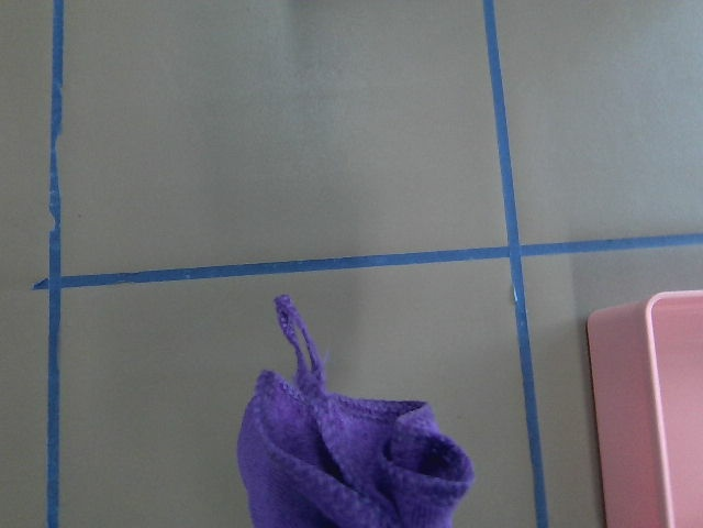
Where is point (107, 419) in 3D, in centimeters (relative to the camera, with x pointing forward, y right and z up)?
(42.2, -20.4, -13.1)

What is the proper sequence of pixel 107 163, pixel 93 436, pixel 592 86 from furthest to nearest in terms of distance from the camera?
pixel 592 86 > pixel 107 163 > pixel 93 436

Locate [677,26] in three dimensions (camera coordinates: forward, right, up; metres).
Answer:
(0.490, 0.315, 0.228)

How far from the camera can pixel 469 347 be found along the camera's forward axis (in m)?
0.44

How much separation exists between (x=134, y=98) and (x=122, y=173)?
70 millimetres

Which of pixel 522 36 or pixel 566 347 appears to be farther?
pixel 522 36

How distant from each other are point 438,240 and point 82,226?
12.27 inches

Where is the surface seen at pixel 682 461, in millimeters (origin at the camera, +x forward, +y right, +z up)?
(439, 287, -173)

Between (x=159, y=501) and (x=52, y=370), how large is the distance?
0.14 metres

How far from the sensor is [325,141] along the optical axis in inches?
18.12

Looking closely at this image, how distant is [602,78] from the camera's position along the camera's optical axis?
1.575ft

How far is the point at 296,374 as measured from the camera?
42.7cm

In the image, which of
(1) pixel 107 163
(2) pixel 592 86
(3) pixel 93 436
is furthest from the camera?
(2) pixel 592 86

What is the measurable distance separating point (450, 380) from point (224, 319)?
0.663ft

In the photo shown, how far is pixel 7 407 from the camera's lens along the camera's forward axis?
419 millimetres

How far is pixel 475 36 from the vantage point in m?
0.48

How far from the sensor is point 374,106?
0.47 m

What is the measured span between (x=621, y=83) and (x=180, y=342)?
46.9cm

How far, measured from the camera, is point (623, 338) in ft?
1.26

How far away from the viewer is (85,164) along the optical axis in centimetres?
44.7

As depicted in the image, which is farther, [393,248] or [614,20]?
[614,20]

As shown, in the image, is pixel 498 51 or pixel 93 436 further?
pixel 498 51

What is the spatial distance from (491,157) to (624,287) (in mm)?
167
